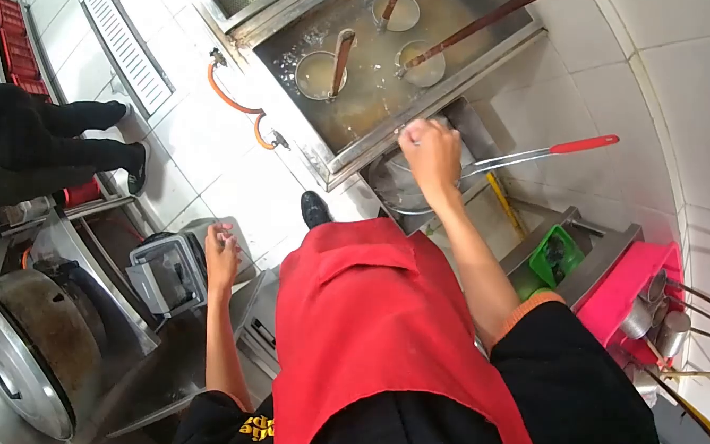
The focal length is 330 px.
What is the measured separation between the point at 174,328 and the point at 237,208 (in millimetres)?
698

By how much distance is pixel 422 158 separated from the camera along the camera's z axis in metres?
0.472

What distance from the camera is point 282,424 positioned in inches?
9.49

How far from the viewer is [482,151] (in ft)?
2.331

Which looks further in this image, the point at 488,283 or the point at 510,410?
the point at 488,283

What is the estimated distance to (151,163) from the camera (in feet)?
4.423

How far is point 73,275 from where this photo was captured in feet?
2.603

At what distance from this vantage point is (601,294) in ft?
2.107

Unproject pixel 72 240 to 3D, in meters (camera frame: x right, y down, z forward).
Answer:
(-0.967, 0.078, 0.805)

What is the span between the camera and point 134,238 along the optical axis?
4.361 feet

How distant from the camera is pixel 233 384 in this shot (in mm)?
429

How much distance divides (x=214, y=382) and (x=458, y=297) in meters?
0.393

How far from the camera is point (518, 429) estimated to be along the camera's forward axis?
0.183 metres

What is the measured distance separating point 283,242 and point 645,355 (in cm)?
155.8

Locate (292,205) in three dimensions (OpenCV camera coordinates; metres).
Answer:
(-0.303, -0.080, 1.550)

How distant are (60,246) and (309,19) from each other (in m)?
1.084

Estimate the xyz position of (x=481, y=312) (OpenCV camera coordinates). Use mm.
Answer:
(173, 126, 414)

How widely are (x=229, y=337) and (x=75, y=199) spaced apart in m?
1.158

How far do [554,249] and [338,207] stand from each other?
3.053 ft
